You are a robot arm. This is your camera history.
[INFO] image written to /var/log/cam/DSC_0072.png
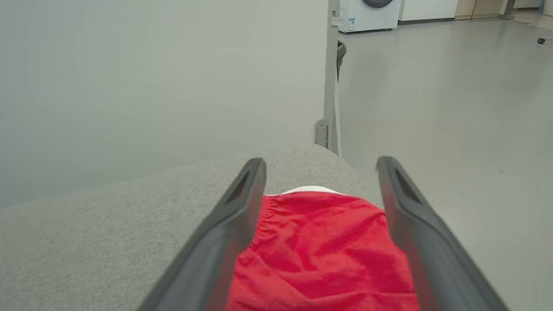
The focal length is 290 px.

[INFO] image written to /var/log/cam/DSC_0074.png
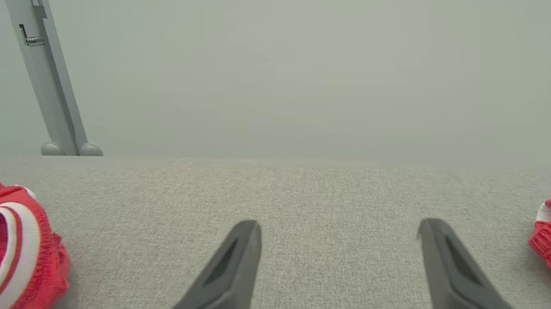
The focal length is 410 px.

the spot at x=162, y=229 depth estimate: 31 cm
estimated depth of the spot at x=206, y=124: 75 cm
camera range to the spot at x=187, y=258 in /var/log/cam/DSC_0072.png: 7 cm
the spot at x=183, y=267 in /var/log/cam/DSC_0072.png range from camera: 7 cm
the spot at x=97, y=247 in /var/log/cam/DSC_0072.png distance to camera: 23 cm
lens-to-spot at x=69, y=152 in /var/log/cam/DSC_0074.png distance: 80 cm
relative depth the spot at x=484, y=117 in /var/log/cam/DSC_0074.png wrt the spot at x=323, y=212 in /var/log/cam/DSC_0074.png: 35 cm
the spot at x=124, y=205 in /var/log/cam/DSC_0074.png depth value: 35 cm
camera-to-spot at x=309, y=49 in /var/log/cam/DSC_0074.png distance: 68 cm
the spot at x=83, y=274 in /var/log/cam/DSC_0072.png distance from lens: 21 cm
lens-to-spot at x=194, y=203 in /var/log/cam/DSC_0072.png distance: 27 cm
